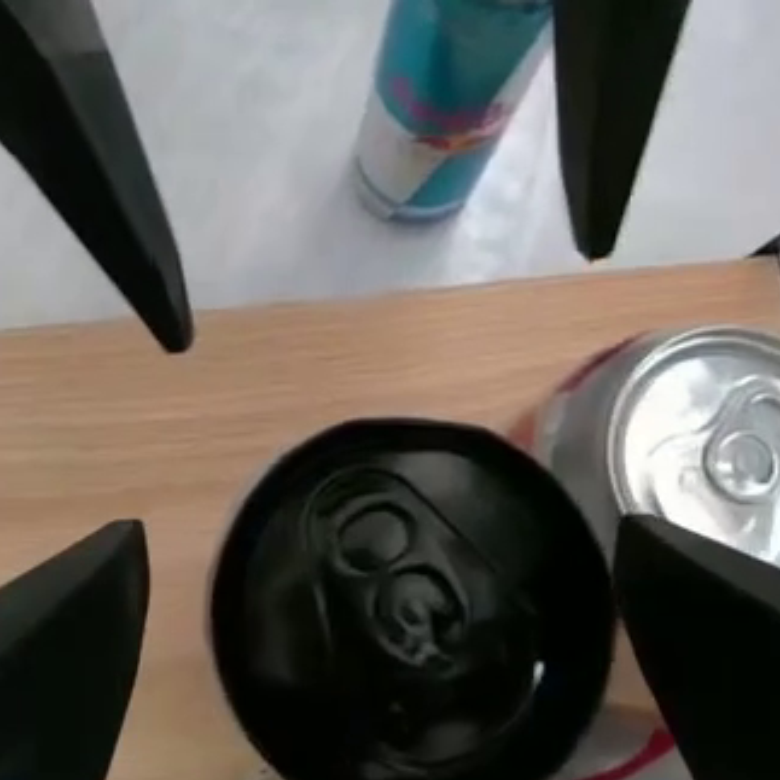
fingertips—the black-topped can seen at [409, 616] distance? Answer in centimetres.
It's 0.8 cm.
